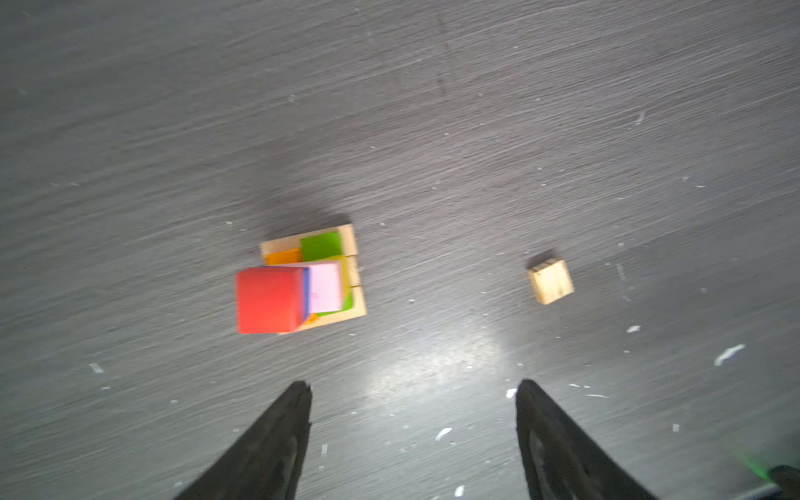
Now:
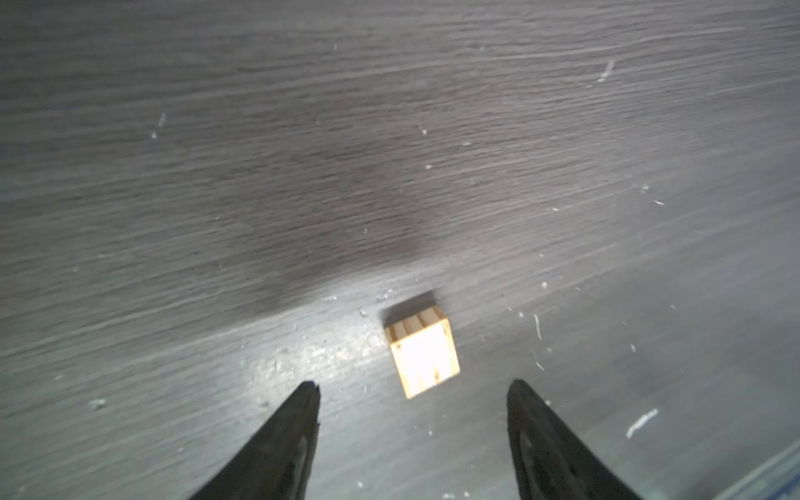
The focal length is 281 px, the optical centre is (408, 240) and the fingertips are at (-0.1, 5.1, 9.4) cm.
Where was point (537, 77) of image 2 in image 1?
[597, 131]
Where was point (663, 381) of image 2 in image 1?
[742, 319]
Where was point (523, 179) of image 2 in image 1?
[597, 184]
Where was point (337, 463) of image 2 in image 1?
[506, 348]
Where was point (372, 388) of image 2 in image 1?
[523, 304]
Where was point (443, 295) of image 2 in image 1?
[557, 251]
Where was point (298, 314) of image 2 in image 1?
[485, 262]
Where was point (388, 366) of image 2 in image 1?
[531, 292]
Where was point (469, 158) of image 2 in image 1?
[564, 177]
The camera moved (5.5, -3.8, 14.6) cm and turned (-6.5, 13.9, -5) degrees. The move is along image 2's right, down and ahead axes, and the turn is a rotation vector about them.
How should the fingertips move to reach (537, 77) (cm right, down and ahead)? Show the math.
In image 1: (597, 131)
Lens distortion: small, but non-square pixels can throw off triangulation
Depth by eye ≈ 13.3 cm
Right of the camera ≈ 6.1 cm
Down from the camera ≈ -7.2 cm
From the fingertips = (right, down, depth) - fingertips = (6.1, -7.2, 13.3) - (-0.1, 5.1, 9.4) = (6.2, -12.3, 3.9) cm
Between the fingers? no
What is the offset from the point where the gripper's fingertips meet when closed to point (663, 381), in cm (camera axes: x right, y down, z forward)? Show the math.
In image 1: (742, 319)
Lens distortion: small
Corrected for the turn = (742, 319) rotated by (6.5, -13.9, 5) degrees = (602, 293)
Shift in y = 293 - 381 = -88 px
Pixels from centre = 293 - 240 = 53 px
Depth = (focal length * move down - pixels from centre * move ahead) / shift = (281 * (-3.8) - 53 * 14.6) / (-88) = (-1067.8 - 773.8) / (-88) = -1841.6 / (-88) = 20.9 cm
Right of the camera ≈ 19.1 cm
Down from the camera ≈ 9.9 cm
From the fingertips = (right, down, depth) - fingertips = (19.1, 9.9, 20.9) - (-0.1, 5.1, 9.4) = (19.2, 4.8, 11.5) cm
Between the fingers? no
